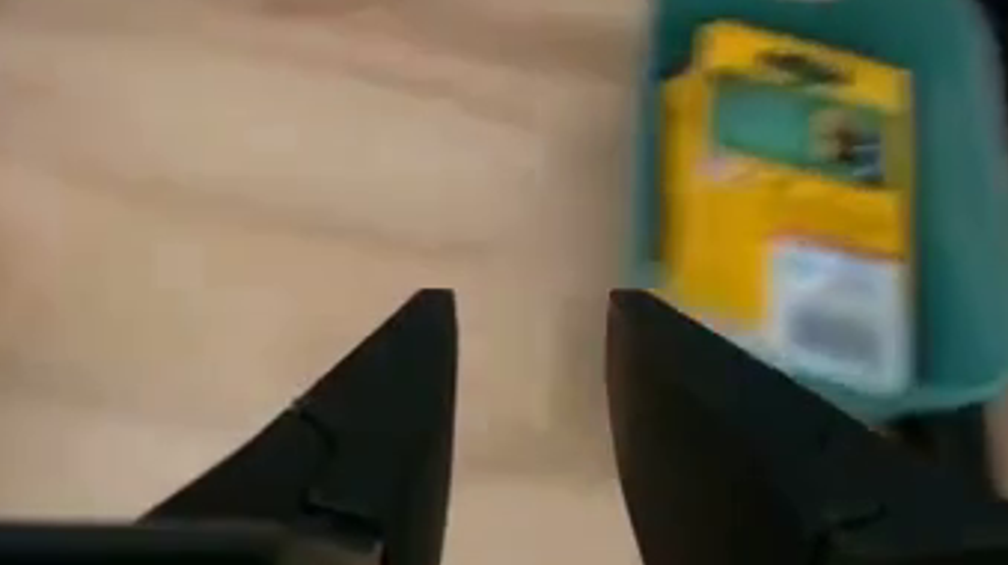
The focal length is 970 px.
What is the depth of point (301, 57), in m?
0.350
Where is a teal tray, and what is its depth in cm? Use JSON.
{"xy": [967, 188], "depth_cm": 28.6}
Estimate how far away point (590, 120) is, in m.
0.350
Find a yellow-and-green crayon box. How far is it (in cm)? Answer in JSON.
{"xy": [783, 194], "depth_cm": 29.6}
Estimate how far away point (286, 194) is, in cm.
32.2
